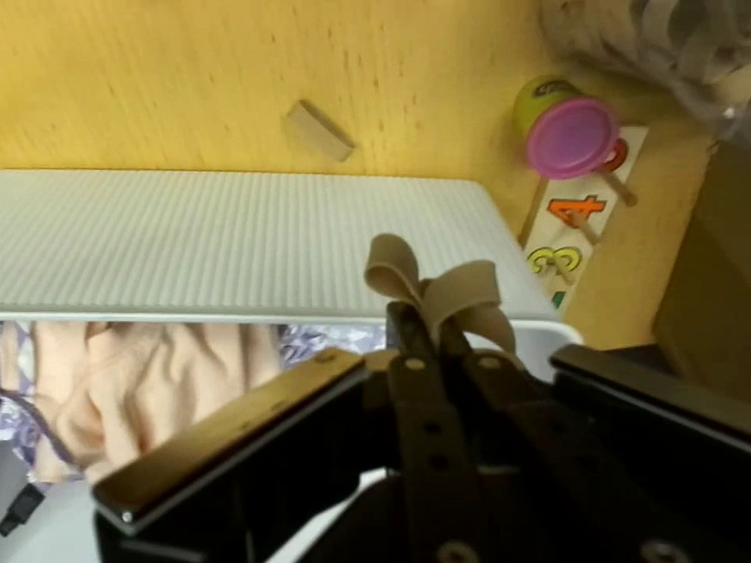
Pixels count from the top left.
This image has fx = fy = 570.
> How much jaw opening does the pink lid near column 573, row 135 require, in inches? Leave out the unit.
2.1
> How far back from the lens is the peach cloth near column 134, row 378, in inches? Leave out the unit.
12.5
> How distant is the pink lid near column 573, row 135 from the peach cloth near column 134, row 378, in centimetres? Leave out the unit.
28.7
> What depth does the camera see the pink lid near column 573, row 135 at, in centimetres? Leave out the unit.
33.5
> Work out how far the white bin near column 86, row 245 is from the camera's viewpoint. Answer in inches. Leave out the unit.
12.8
